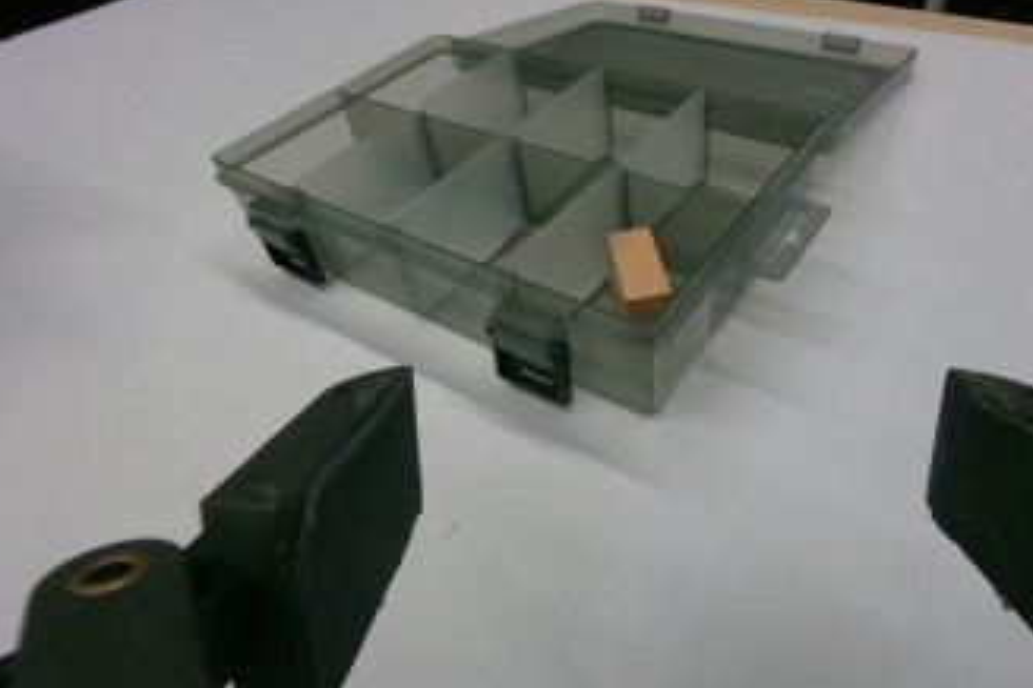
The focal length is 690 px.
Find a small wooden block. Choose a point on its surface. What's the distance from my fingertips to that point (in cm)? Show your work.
Where the fingertips would meet: at (669, 402), depth ≈ 11.2 cm
Small wooden block: at (642, 288), depth ≈ 21.5 cm
Ahead = object depth − fingertip depth = 21.5 − 11.2 = 10.3 cm
Right of the fingertips ≈ 0.0 cm
Down from the fingertips ≈ -2.9 cm
Total distance = √(ahead² + right² + down²) = √(10.3² + 0.0² + (-2.9)²) = 10.7 cm
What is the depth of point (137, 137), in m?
0.365
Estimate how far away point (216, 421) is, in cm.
22.3
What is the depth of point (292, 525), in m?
0.063
